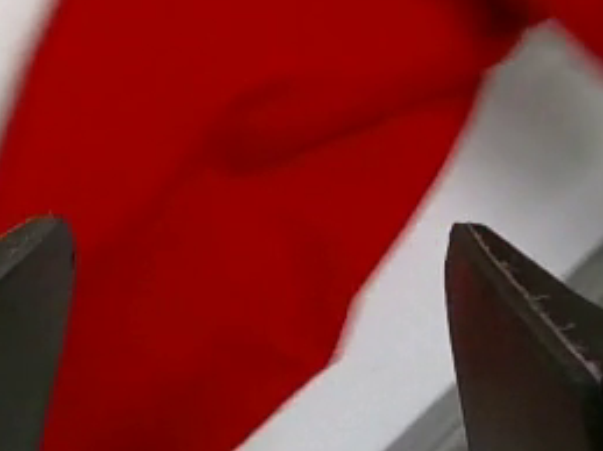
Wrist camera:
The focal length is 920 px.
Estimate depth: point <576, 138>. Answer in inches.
~14.8 inches.
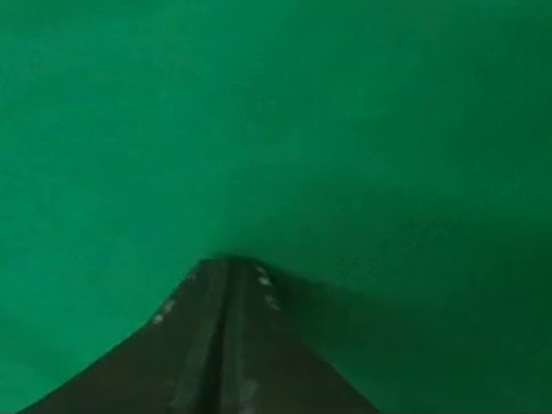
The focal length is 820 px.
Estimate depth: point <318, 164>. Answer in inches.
~5.0 inches.
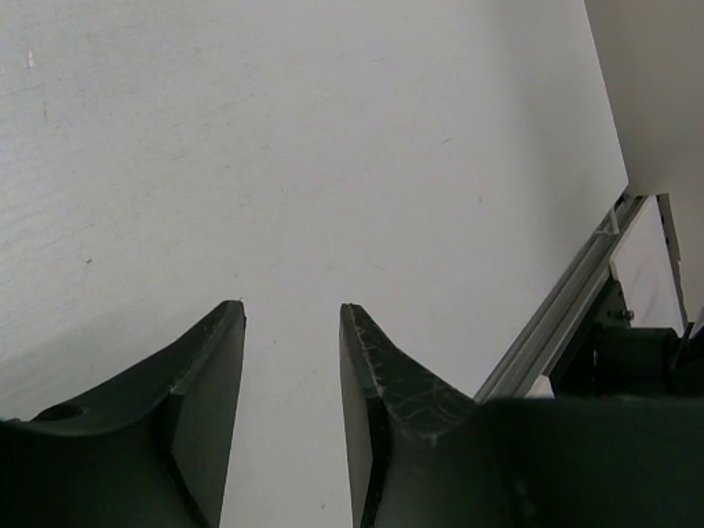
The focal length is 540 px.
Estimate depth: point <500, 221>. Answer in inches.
~15.8 inches.
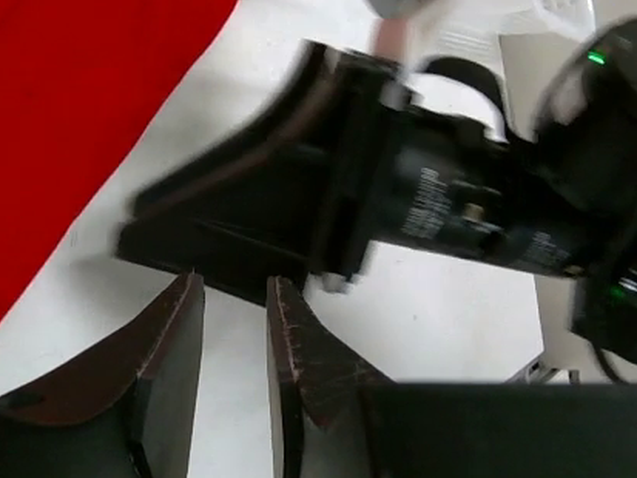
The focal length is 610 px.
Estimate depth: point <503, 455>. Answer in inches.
~1.3 inches.
